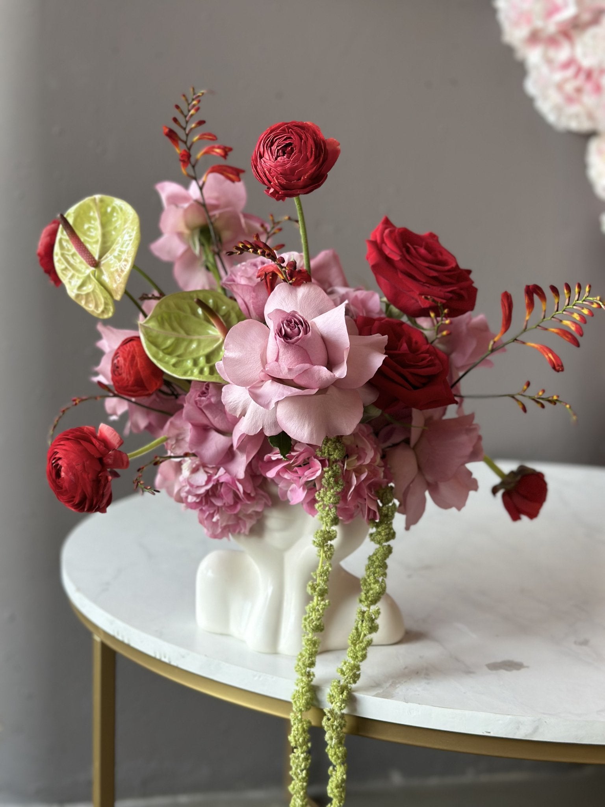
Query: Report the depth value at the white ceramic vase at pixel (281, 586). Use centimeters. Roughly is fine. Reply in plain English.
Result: It's roughly 101 centimetres from the lens.
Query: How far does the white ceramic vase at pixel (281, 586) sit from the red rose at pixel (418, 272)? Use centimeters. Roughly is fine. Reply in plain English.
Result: It comes to 30 centimetres.
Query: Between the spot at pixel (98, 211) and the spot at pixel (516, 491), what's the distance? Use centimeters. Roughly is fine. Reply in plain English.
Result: Approximately 43 centimetres.
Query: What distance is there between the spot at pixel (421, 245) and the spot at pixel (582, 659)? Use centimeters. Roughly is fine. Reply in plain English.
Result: Approximately 38 centimetres.
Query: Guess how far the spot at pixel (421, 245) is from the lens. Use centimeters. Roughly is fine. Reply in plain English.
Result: I'd estimate 91 centimetres.
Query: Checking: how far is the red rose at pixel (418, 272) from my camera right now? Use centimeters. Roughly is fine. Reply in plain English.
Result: Roughly 90 centimetres.
